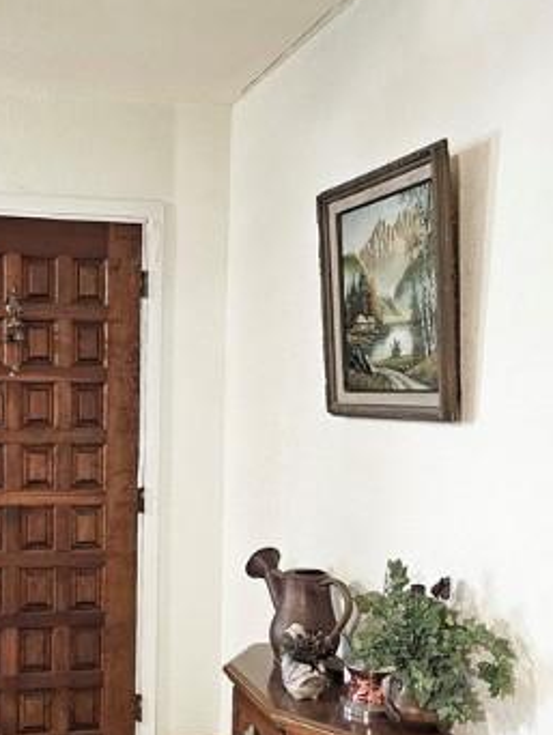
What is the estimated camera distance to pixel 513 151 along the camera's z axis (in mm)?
2359

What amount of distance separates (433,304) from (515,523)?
0.52 m

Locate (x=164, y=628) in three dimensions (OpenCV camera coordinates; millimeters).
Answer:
(-402, 946, 4067)

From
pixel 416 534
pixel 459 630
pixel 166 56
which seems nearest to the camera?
pixel 459 630

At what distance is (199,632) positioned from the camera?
162 inches

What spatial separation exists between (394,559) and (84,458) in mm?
1666

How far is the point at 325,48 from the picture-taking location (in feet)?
11.0

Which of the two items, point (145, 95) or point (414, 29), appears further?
point (145, 95)

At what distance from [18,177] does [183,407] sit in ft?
3.24

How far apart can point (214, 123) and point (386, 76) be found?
1.32 metres

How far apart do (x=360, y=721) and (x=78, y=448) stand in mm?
1935

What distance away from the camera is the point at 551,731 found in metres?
2.11

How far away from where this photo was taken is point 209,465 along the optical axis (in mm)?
4153

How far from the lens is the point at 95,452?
13.2 feet

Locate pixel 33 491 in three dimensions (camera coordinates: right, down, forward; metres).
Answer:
(-0.85, 0.43, 3.92)

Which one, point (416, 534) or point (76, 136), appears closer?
point (416, 534)

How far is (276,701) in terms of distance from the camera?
249cm

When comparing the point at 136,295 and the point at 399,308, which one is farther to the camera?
the point at 136,295

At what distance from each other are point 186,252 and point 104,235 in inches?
11.8

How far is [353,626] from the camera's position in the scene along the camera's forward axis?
9.55 ft

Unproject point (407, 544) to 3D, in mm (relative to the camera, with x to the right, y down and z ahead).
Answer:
(306, 419, 2715)

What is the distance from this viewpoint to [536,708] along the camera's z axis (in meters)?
2.17

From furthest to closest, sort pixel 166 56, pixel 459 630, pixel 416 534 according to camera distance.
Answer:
pixel 166 56
pixel 416 534
pixel 459 630
